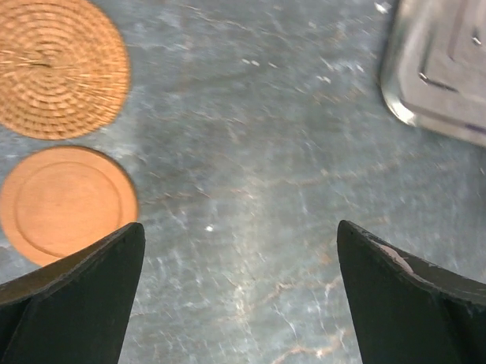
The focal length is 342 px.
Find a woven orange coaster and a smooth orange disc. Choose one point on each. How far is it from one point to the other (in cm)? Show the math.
Woven orange coaster: at (45, 65), depth ~ 22.1 cm
Smooth orange disc: at (67, 203), depth ~ 23.8 cm
Difference across the image ~ 9.1 cm
Depth difference = 23.8 - 22.1 = 1.7 cm
Distance = sqrt(difference across the image**2 + depth difference**2) = sqrt(9.1**2 + 1.7**2) = 9.3 cm
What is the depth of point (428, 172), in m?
0.313
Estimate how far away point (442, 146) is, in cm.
31.2
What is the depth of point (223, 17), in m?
0.248
